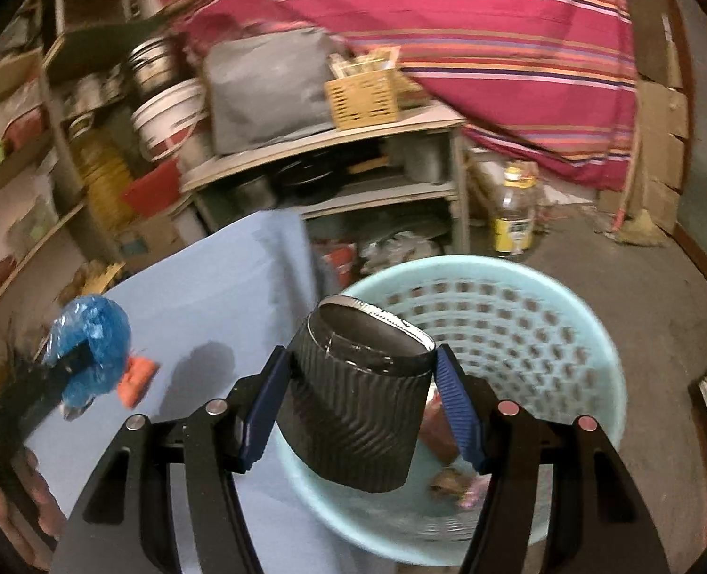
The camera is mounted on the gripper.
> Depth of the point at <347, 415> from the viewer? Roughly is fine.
10 cm
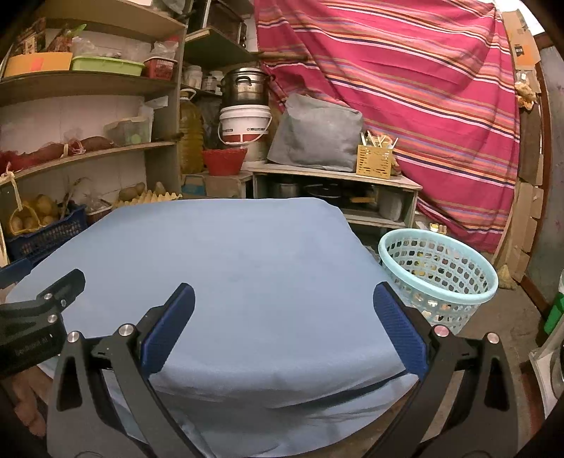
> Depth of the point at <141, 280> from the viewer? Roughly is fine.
27 cm
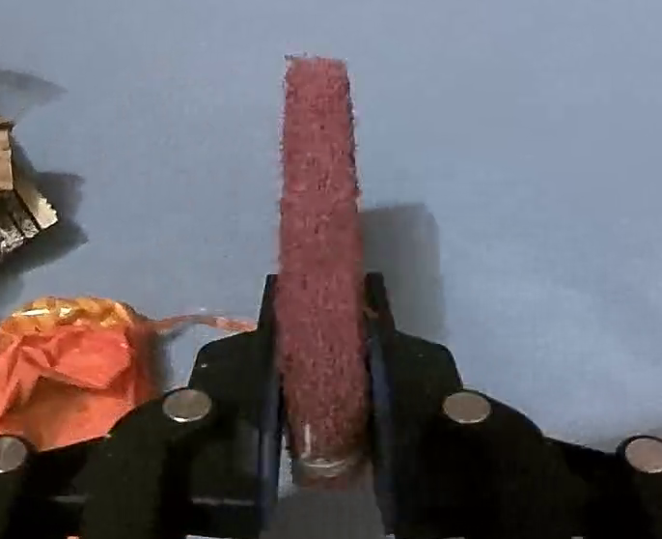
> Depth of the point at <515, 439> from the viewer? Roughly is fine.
7 cm
